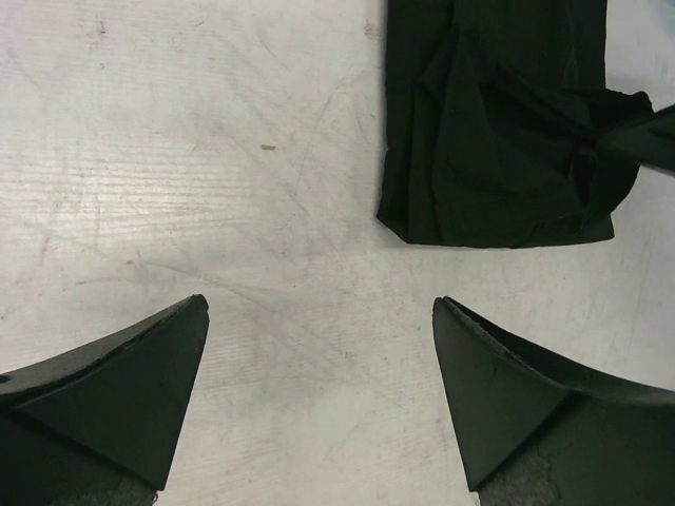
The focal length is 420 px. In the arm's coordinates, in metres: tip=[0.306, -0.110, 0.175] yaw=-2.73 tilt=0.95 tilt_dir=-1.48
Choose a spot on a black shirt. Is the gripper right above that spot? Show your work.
Black shirt: at (496, 127)
Spot straight below the gripper: (240, 279)
Gap right in the picture ~ 0.182 m
Gap up in the picture ~ 0.118 m
Picture right, in the arm's axes = (cos(yaw), sin(yaw)) = (cos(-2.73), sin(-2.73)) = (-0.916, -0.400)
Picture up, in the arm's axes = (-sin(yaw), cos(yaw)) = (0.400, -0.916)
Move = gap right * picture right + gap up * picture up = 0.182 * (-0.916, -0.400) + 0.118 * (0.400, -0.916) = (-0.120, -0.181) m
New position = tip + move = (0.306, -0.110) + (-0.120, -0.181) = (0.186, -0.291) m
Length of the move = sqrt((-0.120)**2 + (-0.181)**2) = 0.217 m
Lined up (within 0.02 m)? 0.217 >= 0.02, so no
